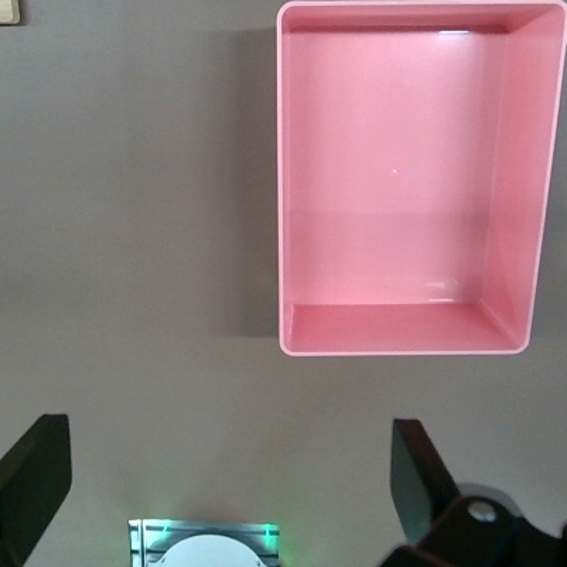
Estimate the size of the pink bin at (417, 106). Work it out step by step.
True span ≈ 32.0 cm
Edges: (423, 2), (423, 352)
Span in the image = 352 − 2 = 350 px
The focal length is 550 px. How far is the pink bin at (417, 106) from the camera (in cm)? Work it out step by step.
Distance = focal length × true span / span in the image = 550 × 32.0 / 350 = 50.3 cm
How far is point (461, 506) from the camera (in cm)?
10.6
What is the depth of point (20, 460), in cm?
12.2
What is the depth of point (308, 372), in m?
0.644
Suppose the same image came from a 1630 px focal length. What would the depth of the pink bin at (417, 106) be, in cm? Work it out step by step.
Distance = focal length × true span / span in the image = 1630 × 32.0 / 350 = 149.0 cm
